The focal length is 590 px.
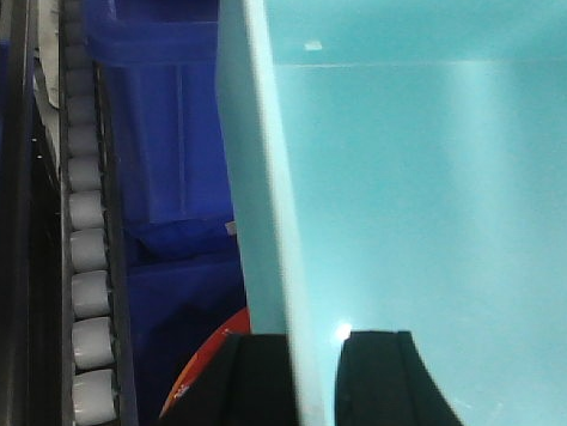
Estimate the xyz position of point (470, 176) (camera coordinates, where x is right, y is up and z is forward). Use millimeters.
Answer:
(73, 14, 228)

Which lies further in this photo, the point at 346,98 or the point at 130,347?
the point at 130,347

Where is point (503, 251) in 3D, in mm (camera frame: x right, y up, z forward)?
(83, -15, 222)

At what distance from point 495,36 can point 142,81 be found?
0.677ft

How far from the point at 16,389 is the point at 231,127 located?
0.965ft

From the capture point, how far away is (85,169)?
0.463m

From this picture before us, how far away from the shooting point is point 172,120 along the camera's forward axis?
1.324ft

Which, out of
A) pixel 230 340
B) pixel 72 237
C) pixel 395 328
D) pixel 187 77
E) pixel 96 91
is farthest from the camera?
pixel 96 91

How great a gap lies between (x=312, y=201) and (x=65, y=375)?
0.229 metres

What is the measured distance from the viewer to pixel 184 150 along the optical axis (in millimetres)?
449

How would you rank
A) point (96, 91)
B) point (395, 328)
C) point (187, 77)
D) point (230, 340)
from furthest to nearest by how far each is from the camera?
1. point (96, 91)
2. point (187, 77)
3. point (395, 328)
4. point (230, 340)

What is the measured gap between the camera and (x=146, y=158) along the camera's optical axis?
1.493 feet

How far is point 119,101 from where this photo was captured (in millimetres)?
381

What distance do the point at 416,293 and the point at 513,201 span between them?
0.056 m

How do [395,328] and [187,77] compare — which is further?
[187,77]

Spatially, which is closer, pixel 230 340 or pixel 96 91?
pixel 230 340

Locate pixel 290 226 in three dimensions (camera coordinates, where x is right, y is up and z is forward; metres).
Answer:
(0.001, -0.003, 0.117)

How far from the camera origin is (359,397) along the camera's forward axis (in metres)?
0.086

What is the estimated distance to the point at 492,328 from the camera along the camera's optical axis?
213mm

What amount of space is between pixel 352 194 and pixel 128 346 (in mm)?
245

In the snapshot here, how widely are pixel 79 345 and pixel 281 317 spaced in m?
0.293

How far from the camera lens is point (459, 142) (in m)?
0.231

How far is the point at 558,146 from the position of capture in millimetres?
239
